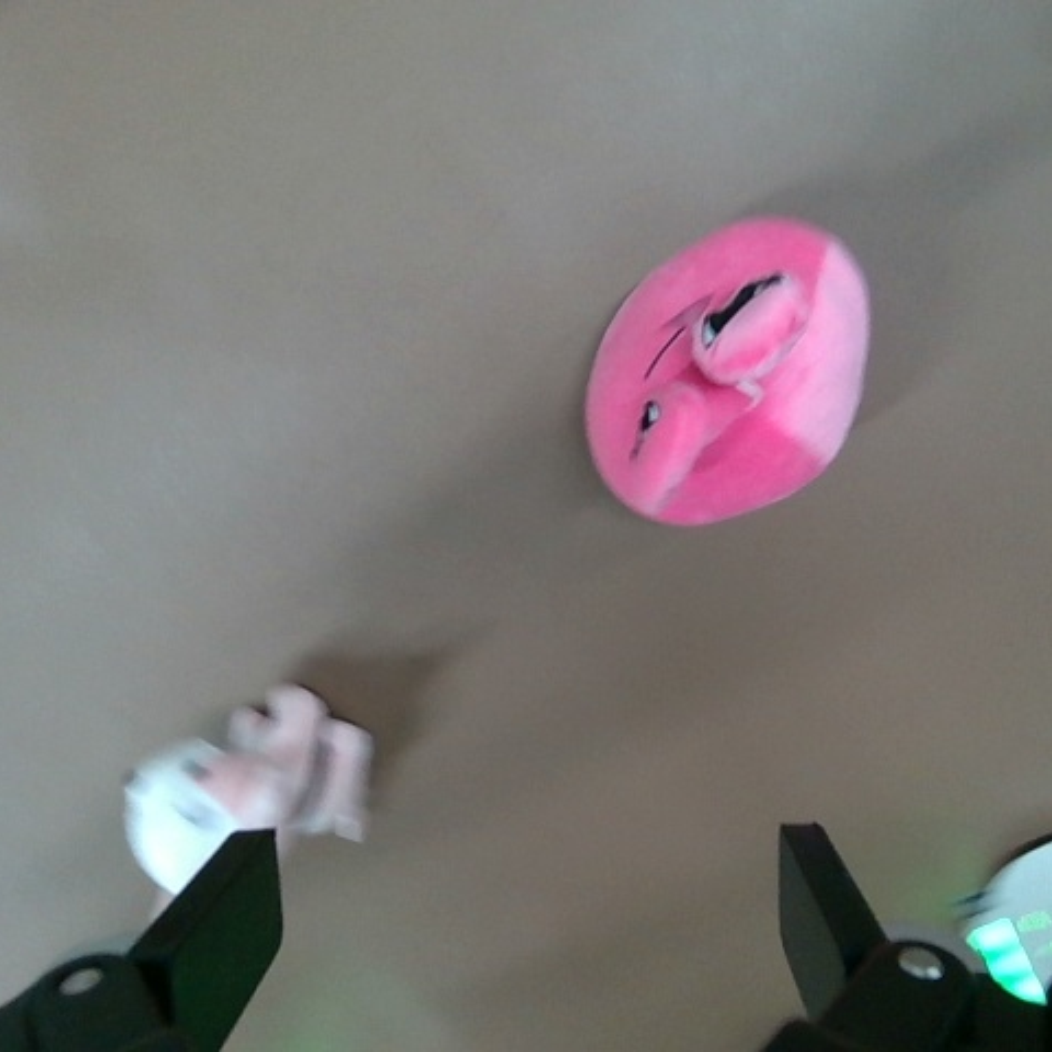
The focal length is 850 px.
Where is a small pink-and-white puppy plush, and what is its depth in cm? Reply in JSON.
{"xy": [290, 768], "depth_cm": 63.8}
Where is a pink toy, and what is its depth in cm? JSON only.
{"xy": [724, 393], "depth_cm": 41.8}
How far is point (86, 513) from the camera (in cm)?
67.3
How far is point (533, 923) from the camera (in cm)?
80.3
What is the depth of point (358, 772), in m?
0.713
